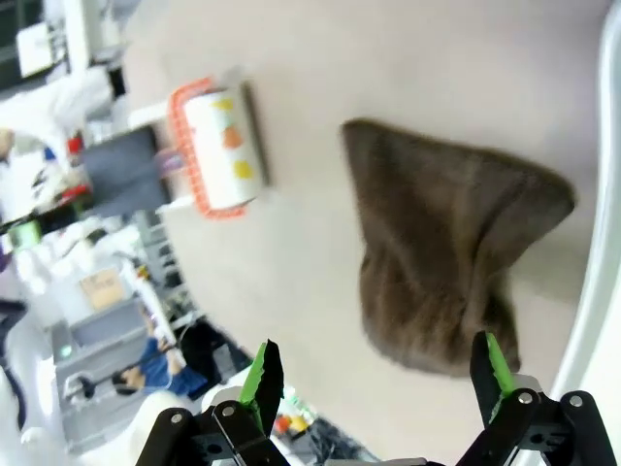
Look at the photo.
greater camera distance (the point at (507,225), the point at (537,58))	point at (507,225)
greater camera distance (the point at (60,312), the point at (218,372))	point at (60,312)
greater camera distance (the point at (240,289), the point at (259,187))	point at (240,289)
range to the point at (175,239) (centimeters)	71
point-to-point distance the point at (60,312)–the point at (259,187) (centimeters)	498
the point at (507,225) / the point at (537,58) distance (centimeters)	8
distance from the point at (175,239) to the point at (218,372) (centimeters)	238
